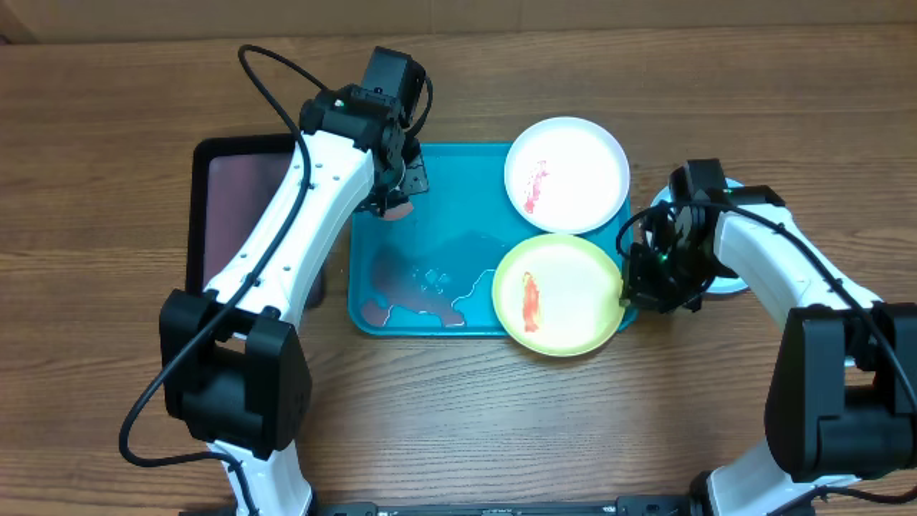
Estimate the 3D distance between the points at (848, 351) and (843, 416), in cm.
5.6
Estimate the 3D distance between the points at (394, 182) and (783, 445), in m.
0.435
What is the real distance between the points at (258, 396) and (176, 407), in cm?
7.6
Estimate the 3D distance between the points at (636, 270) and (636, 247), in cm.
3.2
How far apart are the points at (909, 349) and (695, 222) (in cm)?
23.9
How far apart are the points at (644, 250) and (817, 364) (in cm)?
37.2
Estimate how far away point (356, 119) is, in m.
0.562
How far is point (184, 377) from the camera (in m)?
0.470
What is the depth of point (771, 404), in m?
0.507
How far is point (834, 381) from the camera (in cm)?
45.6
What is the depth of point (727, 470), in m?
0.651
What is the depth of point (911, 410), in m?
0.456
